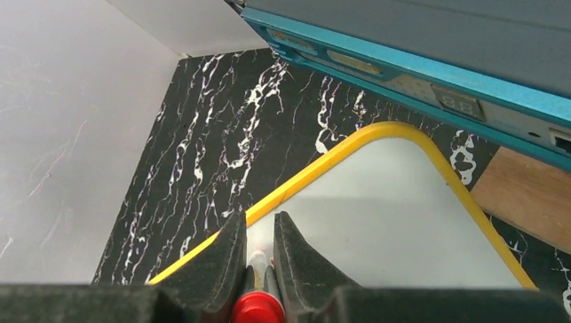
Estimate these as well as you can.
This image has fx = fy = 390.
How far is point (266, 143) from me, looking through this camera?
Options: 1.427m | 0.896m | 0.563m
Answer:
0.563m
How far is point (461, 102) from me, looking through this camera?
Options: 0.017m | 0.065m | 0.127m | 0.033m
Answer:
0.127m
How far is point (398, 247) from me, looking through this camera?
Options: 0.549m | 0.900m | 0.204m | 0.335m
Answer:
0.204m
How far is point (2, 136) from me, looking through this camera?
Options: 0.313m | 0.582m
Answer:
0.582m
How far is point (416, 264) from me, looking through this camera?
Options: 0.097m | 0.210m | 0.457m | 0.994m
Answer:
0.210m
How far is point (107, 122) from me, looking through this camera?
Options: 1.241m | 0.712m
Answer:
0.712m
